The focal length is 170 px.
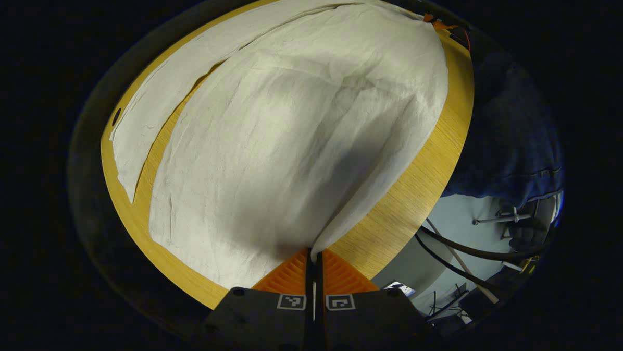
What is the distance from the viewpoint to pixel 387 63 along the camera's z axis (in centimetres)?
12.8

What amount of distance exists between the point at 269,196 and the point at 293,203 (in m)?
0.02

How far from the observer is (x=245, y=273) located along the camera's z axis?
0.13 meters

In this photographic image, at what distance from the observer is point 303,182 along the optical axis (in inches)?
5.12

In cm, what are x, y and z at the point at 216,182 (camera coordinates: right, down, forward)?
(-8.4, 0.7, 13.1)

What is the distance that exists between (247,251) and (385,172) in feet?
0.48

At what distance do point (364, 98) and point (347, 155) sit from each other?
61 millimetres

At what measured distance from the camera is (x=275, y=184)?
0.427 ft

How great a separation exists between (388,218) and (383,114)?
0.10 metres

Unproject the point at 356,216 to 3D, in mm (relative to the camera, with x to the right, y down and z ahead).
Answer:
(36, 37, 127)

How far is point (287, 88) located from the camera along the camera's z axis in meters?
0.13

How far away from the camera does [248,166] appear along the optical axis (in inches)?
5.12

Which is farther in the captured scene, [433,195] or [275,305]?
[433,195]

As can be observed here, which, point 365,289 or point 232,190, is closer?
point 365,289

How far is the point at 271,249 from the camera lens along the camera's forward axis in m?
0.13

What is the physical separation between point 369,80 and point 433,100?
0.07m

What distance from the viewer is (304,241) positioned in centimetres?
13.2

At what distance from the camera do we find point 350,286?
0.08m

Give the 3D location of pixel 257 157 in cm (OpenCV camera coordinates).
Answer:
(-4.4, -1.7, 13.0)

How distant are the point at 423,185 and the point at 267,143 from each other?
0.467ft
